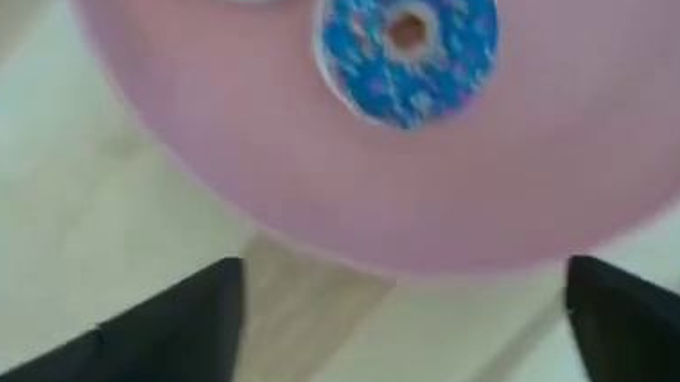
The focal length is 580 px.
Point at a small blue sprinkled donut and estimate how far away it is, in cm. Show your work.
Pixel: (408, 36)
Edge pixels: (316, 35), (497, 35)
Apparent size = 497 - 316 = 181 px
True size ≈ 4.7 cm
Distance from the camera = focal length × true size / apparent size = 580 × 4.7 / 181 = 15.1 cm
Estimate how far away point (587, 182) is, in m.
0.167
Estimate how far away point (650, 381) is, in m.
0.081
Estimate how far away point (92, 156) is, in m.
0.172
